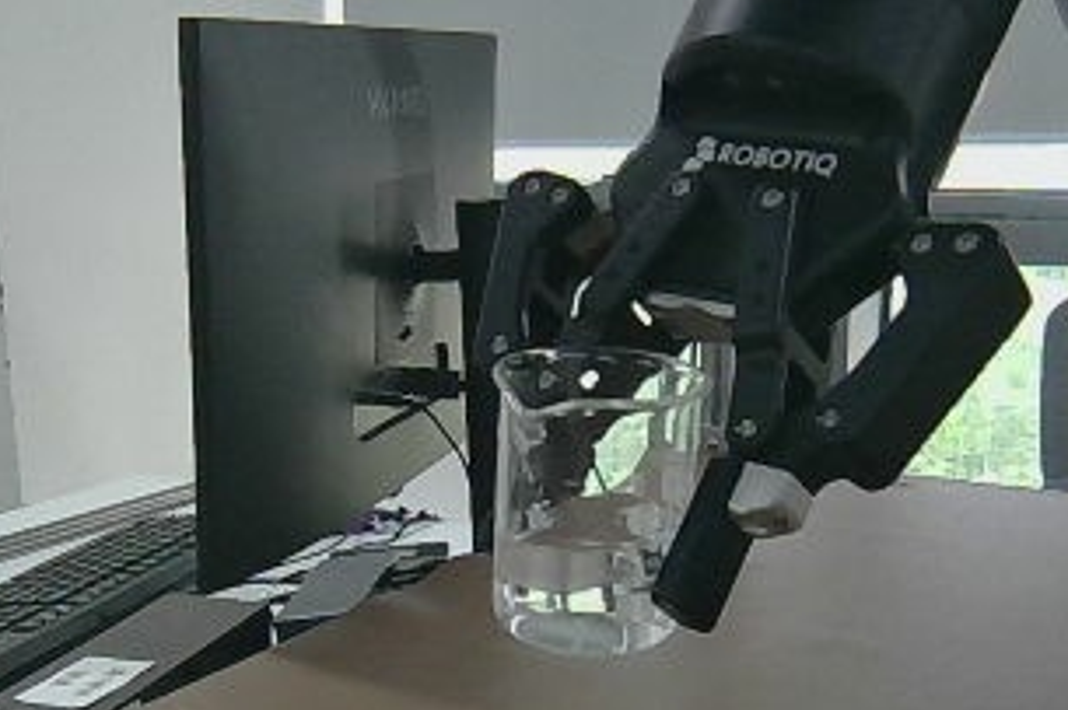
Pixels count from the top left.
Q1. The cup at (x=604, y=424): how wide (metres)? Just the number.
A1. 0.043

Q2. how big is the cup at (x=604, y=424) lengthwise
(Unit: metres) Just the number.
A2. 0.067

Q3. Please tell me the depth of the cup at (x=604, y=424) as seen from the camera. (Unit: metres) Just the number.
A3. 0.347

